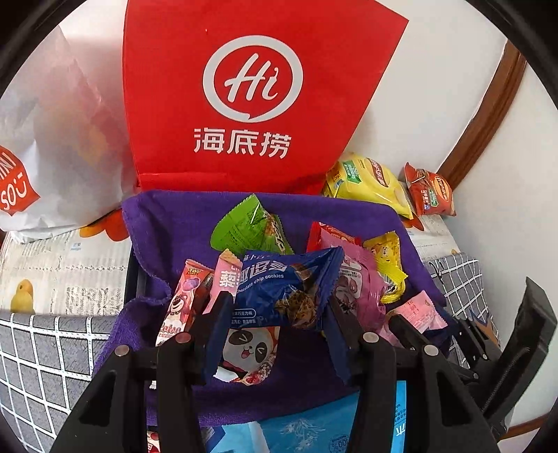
Operator: depth of point 415,234
Roughly is fine.
Robot: Roughly 33 cm.
Operator: how far is it point 323,403 to point 357,260
Roughly is fine.
Robot: Looks like 12 cm.
Operator: I'd like the distance from the camera to point 357,260. Roughly is fine.
Robot: Roughly 17 cm from the viewpoint.
Operator: Find the distance between point 167,117 and the camera. Roughly is fine.
Robot: It's 15 cm away.
Operator: How far does point 271,201 lie from the point of view of this shot? Roughly is fine.
Robot: Roughly 23 cm.
Operator: distance from point 258,331 to point 415,234? Roughly is fine.
Robot: The distance is about 34 cm.
Operator: Which one is farther, camera-wise: point 395,240 or point 323,403?
Robot: It would be point 395,240.
Operator: How far away does point 258,331 sit from the point where this was shot? Roughly is fine.
Robot: That's 13 cm.
